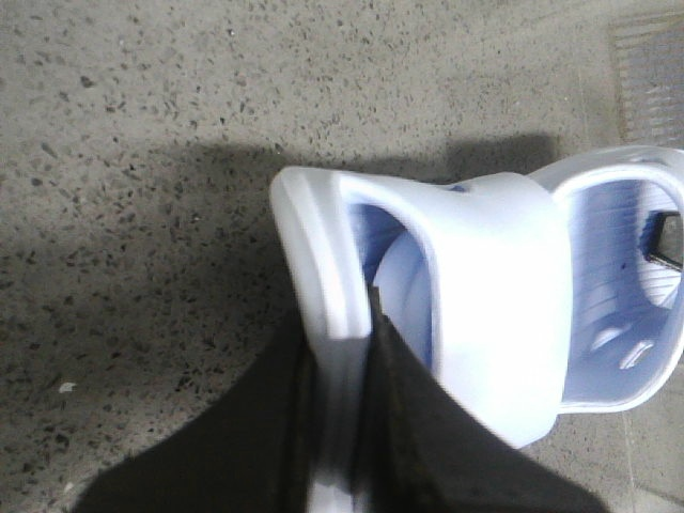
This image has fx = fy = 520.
Prompt: Find the distance between the point at 657,311 and the camera.
A) 57 millimeters B) 273 millimeters C) 597 millimeters D) 125 millimeters
Response: B) 273 millimeters

Prompt: How far is the point at 171,478 from me, looking through this camera?
A) 110 millimeters B) 58 millimeters
Response: B) 58 millimeters

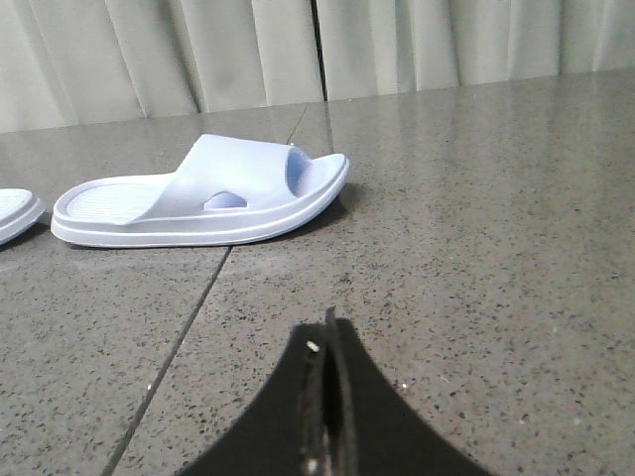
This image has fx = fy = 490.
Prompt: Find the distance between the point at 438,84 and the camera.
A) 482 millimeters B) 232 millimeters C) 693 millimeters D) 335 millimeters
Response: C) 693 millimeters

Prompt: How far is the point at 623,222 from me, looking through this camera?
A) 309 millimeters B) 202 millimeters
Response: A) 309 millimeters

